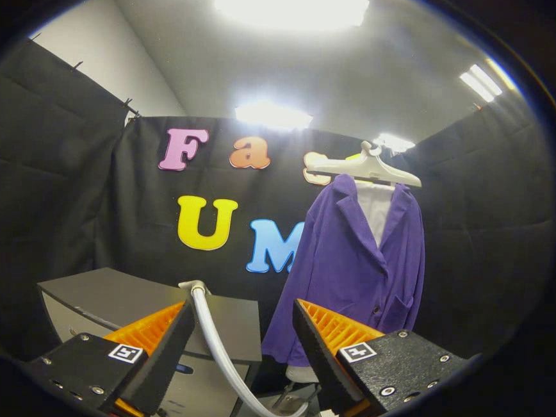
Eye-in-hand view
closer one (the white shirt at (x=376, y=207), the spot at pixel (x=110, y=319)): the spot at pixel (x=110, y=319)
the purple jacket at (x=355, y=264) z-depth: 18.7in
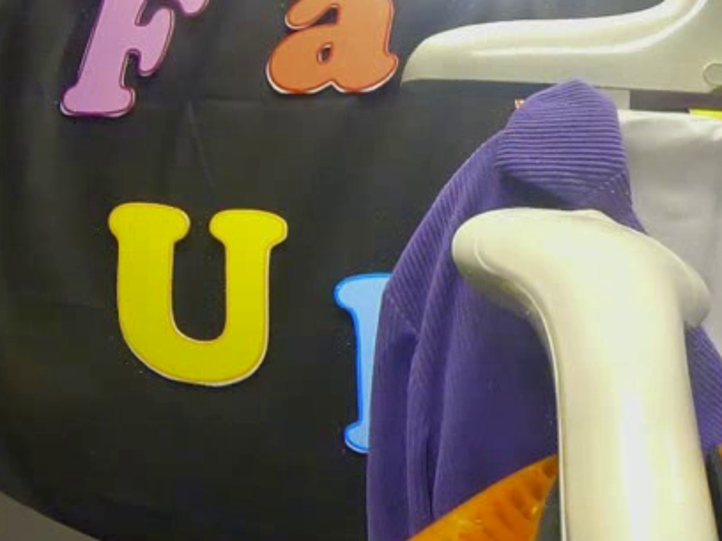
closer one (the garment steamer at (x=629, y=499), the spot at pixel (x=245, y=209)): the garment steamer at (x=629, y=499)
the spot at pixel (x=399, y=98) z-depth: 34.1in
